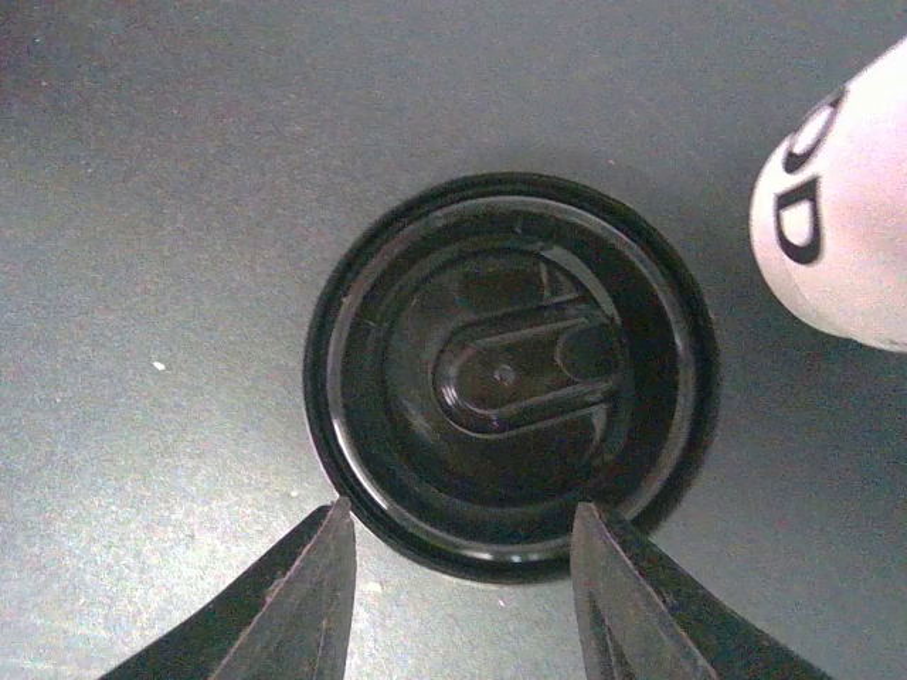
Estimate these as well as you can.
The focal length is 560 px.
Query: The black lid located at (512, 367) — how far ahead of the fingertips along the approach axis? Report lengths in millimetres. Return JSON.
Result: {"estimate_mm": 48}
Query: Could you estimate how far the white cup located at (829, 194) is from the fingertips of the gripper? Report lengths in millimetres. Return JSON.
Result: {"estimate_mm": 97}
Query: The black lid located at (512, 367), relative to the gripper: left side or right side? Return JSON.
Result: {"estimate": "right"}
